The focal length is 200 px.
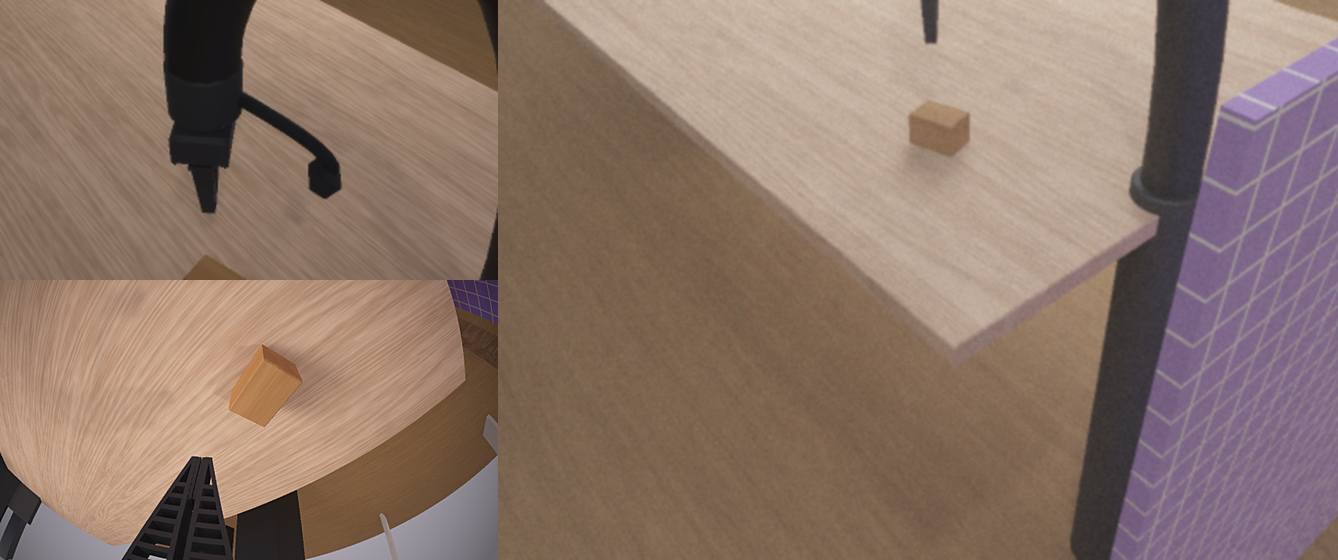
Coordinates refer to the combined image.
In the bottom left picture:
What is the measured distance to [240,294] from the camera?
171 millimetres

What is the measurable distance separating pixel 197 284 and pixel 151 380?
5.15 inches

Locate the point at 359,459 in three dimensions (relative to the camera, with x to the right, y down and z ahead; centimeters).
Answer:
(96.5, 34.2, 154.7)

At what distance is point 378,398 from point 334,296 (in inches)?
6.00

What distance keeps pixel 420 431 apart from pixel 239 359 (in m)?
1.916

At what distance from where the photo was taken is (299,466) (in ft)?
1.075

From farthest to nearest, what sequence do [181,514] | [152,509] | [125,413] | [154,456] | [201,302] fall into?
[152,509] → [154,456] → [125,413] → [201,302] → [181,514]

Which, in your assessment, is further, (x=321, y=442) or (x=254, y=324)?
(x=321, y=442)

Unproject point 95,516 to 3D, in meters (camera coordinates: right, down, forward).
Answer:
(-0.663, 0.418, 0.619)

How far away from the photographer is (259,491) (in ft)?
1.241

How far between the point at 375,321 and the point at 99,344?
1.103 ft

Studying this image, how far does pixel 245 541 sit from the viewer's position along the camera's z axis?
3.897 ft

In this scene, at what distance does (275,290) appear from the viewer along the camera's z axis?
0.168 m

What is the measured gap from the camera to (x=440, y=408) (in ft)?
3.867

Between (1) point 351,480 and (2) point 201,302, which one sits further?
(1) point 351,480

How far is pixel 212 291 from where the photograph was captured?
0.557 feet

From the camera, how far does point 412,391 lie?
227 mm
